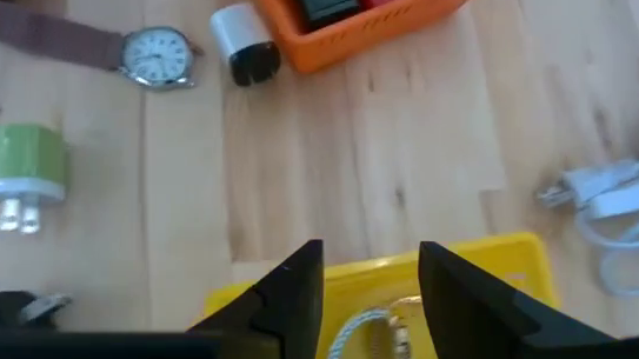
From where this photo was taken, how far away is the yellow basket at column 507, row 260 (mm)?

182 mm

How far from the camera would you say the surface at column 479, row 26 is (mm)?

270 mm

From where this photo was taken, how far away is the surface at column 528, row 285 (mm)?

177 mm

